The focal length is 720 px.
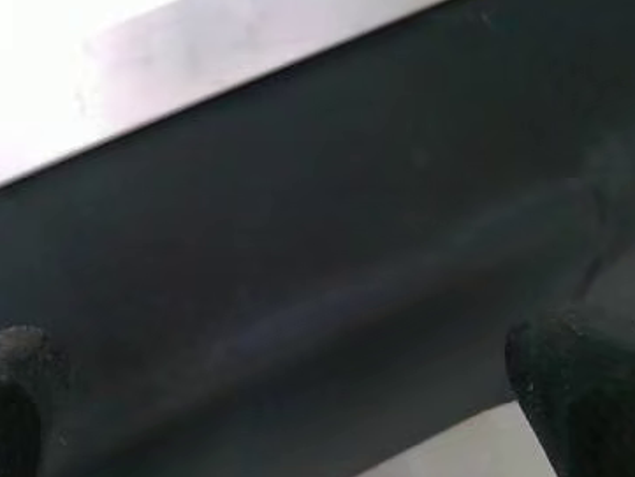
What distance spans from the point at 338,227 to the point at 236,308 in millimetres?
33

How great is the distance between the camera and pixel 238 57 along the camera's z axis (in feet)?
0.602

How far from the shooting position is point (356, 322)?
0.178 metres

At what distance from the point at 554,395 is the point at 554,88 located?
0.132m

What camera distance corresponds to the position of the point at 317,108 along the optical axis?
194 mm

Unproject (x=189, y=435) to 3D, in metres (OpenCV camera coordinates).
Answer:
(-0.031, 0.048, 0.171)

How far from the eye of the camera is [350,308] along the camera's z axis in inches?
6.97

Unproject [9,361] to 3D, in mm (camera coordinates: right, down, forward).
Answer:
(-37, 15, 82)

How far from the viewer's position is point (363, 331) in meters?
0.180

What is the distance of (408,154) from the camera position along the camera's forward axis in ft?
0.624

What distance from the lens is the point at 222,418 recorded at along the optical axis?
17.3cm

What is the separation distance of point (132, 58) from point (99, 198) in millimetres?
35

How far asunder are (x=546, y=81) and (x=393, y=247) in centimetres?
6.6

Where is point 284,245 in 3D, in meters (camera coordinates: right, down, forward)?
(-0.008, 0.002, 0.176)

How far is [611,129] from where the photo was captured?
200 mm

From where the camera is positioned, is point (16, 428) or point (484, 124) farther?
point (484, 124)

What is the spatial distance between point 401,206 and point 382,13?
5.6 centimetres

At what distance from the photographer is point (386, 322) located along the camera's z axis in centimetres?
18.2

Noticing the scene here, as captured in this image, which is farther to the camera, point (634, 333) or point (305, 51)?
point (305, 51)

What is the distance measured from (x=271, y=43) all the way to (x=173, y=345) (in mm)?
81
